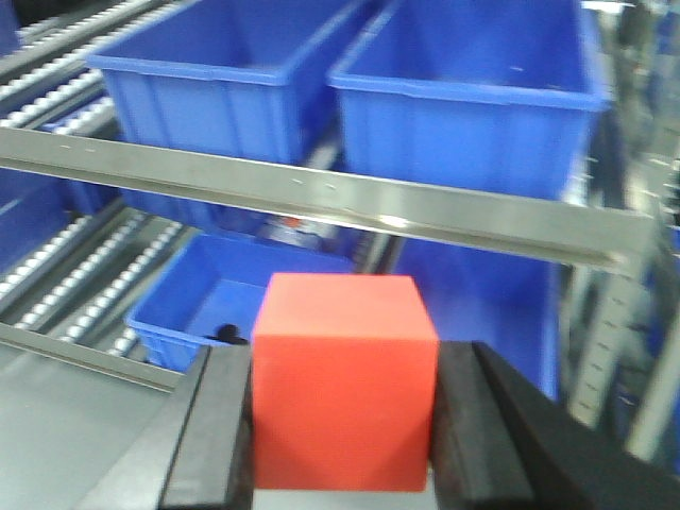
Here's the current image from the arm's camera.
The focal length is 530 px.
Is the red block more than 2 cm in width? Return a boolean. True
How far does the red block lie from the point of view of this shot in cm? 9.9
